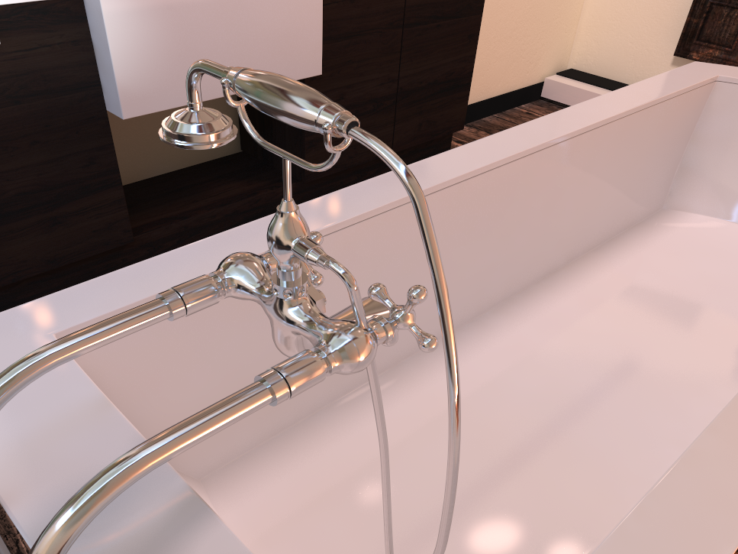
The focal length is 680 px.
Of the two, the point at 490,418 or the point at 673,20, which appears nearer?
the point at 490,418

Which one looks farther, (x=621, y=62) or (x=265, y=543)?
(x=621, y=62)

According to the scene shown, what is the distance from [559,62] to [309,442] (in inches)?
124

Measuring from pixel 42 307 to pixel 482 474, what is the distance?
75 cm

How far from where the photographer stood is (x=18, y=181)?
1.59 metres

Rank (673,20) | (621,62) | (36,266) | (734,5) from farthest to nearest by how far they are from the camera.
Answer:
(621,62), (673,20), (734,5), (36,266)

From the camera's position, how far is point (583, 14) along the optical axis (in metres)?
3.65

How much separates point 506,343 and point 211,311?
27.9 inches

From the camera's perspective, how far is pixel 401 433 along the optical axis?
123 cm

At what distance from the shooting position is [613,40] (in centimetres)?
358

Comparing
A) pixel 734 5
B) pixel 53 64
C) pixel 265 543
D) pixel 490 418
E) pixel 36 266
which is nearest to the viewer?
pixel 265 543

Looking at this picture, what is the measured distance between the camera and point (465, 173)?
1.28 meters

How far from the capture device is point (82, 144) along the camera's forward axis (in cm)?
166

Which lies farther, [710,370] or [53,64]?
[53,64]

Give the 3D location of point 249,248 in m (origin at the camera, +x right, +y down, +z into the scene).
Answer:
(-0.18, -0.04, 1.01)

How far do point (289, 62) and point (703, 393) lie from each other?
1.32 metres

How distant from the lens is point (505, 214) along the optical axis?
1458mm

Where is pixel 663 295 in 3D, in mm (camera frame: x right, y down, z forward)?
(713, 45, 1642)

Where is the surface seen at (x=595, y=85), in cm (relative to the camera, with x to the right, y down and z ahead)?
(118, -100, 358)

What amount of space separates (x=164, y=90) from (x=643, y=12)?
107 inches

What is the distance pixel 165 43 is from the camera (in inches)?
63.2

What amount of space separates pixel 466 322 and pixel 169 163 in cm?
129

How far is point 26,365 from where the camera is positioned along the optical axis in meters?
0.56
